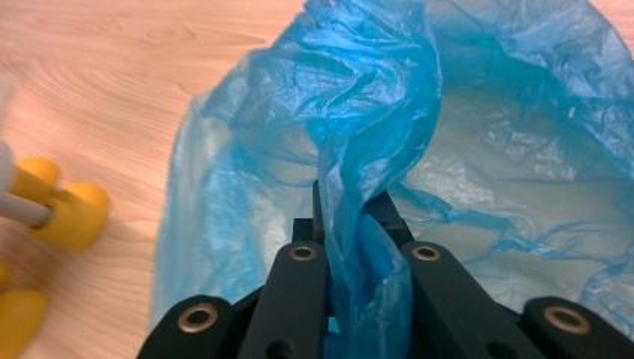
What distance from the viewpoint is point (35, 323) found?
19.2 centimetres

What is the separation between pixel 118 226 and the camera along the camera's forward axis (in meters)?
0.21

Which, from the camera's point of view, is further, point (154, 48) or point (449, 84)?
point (154, 48)

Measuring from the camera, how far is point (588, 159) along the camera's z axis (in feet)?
0.45

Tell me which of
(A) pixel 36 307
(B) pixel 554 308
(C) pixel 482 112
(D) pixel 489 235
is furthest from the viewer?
(A) pixel 36 307

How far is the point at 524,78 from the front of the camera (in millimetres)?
167

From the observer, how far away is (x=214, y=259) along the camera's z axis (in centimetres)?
17.6

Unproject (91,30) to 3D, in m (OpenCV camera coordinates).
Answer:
(-0.226, -0.150, 0.325)

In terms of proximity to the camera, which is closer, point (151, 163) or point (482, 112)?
point (482, 112)

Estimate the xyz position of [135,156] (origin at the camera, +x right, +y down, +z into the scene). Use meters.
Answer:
(-0.130, -0.016, 0.233)

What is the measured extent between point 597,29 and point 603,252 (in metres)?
0.12

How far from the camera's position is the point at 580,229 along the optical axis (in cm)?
12.4

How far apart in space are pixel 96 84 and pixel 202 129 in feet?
0.47

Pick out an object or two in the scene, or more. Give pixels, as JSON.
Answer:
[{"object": "blue bag", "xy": [365, 150]}]

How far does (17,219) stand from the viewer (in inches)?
7.02

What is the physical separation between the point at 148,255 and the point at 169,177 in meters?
0.05

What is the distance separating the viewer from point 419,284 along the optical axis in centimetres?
6.3

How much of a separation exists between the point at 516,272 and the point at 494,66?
0.11m
